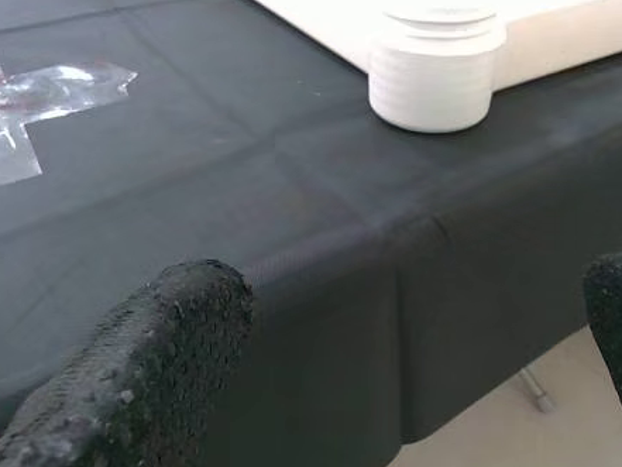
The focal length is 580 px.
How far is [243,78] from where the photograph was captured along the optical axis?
0.302m

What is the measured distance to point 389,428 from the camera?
24.1 centimetres

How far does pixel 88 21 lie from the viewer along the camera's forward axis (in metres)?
0.366

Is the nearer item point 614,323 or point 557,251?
point 614,323

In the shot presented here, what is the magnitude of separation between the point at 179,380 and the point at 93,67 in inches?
11.05

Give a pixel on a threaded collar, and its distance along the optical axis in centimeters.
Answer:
(436, 68), 24.1 centimeters

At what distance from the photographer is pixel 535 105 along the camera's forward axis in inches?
10.66

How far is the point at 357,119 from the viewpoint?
26.7 centimetres

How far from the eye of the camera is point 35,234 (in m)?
0.213

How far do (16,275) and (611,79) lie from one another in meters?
0.288

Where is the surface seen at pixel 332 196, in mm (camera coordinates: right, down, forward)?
(8, -14, 224)

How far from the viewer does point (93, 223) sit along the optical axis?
21.7 centimetres

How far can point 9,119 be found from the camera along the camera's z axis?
0.275 metres

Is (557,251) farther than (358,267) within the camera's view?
Yes

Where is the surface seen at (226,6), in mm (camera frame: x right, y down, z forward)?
(-55, -150, 381)

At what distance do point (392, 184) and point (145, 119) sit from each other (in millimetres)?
122

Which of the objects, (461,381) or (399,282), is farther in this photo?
(461,381)

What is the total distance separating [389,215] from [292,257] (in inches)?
1.65
